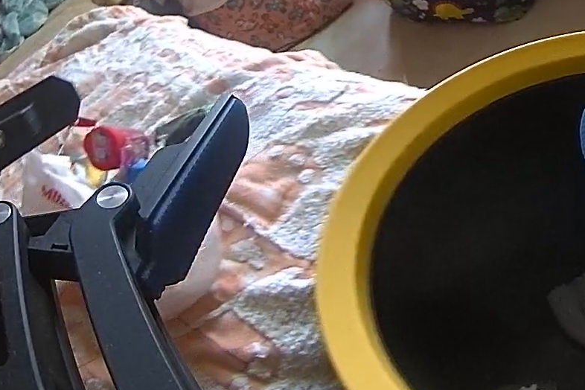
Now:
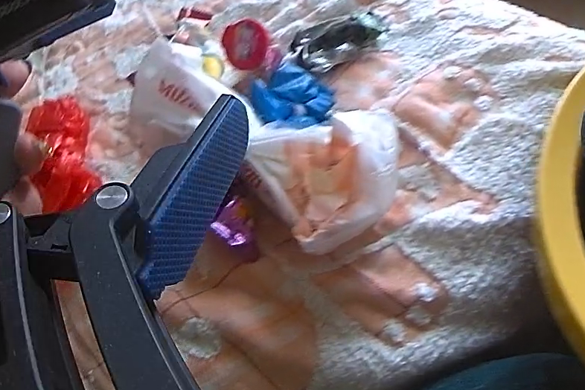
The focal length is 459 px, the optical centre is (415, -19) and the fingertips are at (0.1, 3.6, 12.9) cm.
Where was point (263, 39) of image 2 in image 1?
[116, 142]
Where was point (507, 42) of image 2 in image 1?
[330, 114]
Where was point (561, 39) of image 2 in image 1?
[385, 102]
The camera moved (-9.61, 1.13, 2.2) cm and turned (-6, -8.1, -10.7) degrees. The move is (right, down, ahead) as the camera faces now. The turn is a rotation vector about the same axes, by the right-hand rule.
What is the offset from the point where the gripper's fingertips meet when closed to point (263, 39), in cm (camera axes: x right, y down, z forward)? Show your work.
In image 1: (116, 142)
Lens distortion: too large to triangulate
Depth by eye ≈ 28.0 cm
Right of the camera ≈ -9.7 cm
Down from the camera ≈ 3.7 cm
Offset = (right, down, depth) - fingertips = (-9.7, 3.7, 28.0) - (0.1, 3.6, 12.9) = (-9.8, 0.1, 15.1) cm
Between the fingers? no
